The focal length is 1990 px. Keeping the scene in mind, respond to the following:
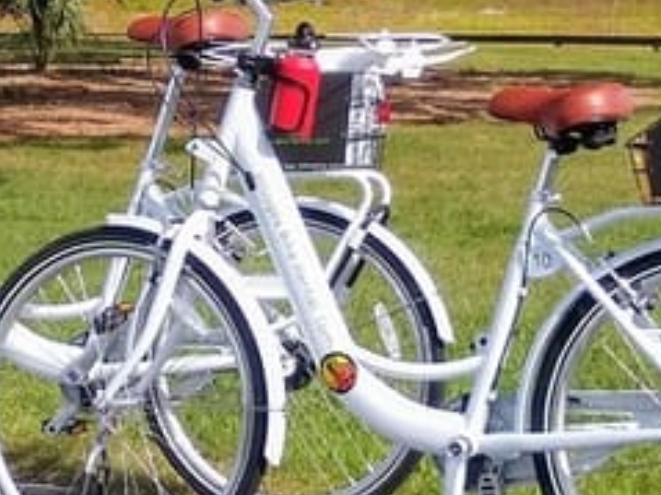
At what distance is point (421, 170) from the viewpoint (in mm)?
15757

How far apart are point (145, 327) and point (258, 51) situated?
74 centimetres

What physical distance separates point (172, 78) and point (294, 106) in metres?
0.49

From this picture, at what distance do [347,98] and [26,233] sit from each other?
6603 millimetres

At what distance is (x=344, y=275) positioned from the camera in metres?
5.29

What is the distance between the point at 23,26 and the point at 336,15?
18869 mm

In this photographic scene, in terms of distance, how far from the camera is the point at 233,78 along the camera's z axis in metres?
5.03

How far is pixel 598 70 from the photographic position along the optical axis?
1198 inches

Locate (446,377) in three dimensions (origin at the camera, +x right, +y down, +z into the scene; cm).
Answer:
(28, 31, 483)

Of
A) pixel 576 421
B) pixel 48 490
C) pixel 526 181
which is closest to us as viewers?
pixel 576 421

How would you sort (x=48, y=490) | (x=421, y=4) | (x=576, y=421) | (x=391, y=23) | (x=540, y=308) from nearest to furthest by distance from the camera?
(x=576, y=421)
(x=48, y=490)
(x=540, y=308)
(x=391, y=23)
(x=421, y=4)

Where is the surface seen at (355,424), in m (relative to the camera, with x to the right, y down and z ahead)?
(0.07, 0.52, 5.84)

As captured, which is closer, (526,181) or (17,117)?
(526,181)

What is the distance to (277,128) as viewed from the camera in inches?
192

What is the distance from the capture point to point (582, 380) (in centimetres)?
462

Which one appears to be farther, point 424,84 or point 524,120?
point 424,84

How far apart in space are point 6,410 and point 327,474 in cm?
137

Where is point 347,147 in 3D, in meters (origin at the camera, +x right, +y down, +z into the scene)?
(0.04, -0.26, 5.13)

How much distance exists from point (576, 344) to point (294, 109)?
2.99 feet

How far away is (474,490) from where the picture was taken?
15.4 feet

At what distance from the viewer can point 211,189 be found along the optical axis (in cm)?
497

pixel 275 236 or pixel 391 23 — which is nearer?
pixel 275 236

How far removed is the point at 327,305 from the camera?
15.9ft
